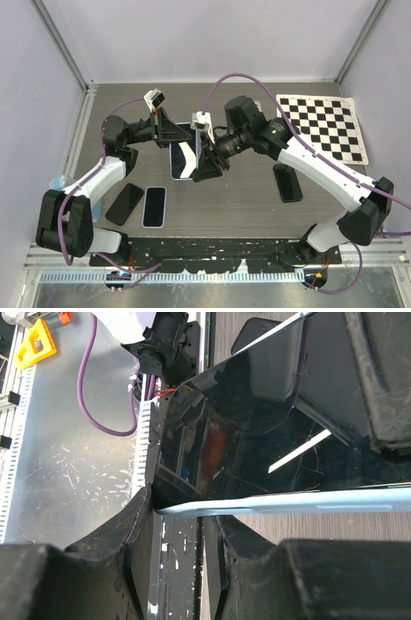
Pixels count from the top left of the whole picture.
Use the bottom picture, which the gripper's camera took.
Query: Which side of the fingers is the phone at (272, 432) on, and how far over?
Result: My estimate is 33 millimeters right.
